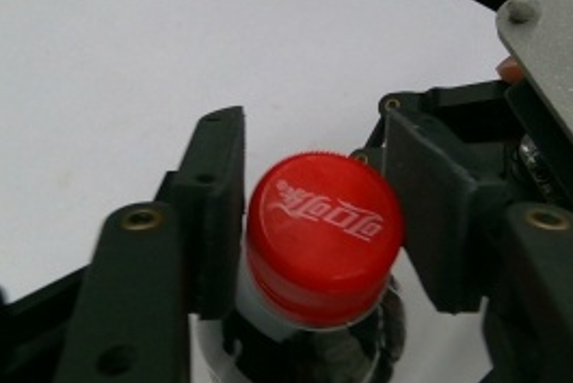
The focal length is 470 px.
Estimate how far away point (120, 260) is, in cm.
6.4
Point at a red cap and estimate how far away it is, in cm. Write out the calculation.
Location: (325, 223)
Edges: (247, 240), (401, 240)
Span in the image = 401 − 247 = 154 px
Actual span ≈ 2.9 cm
Depth = focal length × actual span ÷ span in the image = 470 × 2.9 ÷ 154 = 8.9 cm
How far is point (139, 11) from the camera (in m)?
0.40
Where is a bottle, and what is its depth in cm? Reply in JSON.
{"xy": [312, 197], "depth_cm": 9.3}
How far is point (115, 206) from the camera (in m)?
0.29
